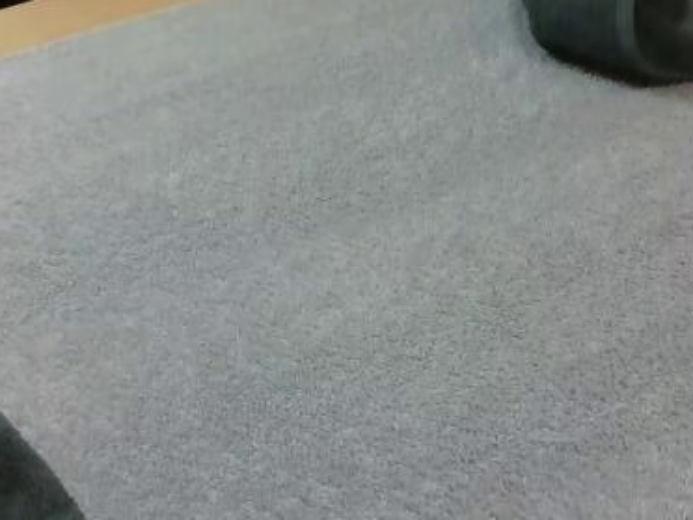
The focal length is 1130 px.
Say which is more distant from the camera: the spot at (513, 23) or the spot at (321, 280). The spot at (513, 23)
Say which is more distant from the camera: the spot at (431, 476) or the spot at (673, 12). The spot at (673, 12)
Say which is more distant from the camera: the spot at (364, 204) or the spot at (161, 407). The spot at (364, 204)
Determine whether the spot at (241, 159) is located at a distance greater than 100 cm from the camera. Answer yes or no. No
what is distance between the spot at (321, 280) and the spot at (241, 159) 10.0 cm
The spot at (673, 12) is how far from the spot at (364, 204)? 21.6 cm
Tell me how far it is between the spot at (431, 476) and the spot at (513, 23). 31.4 cm
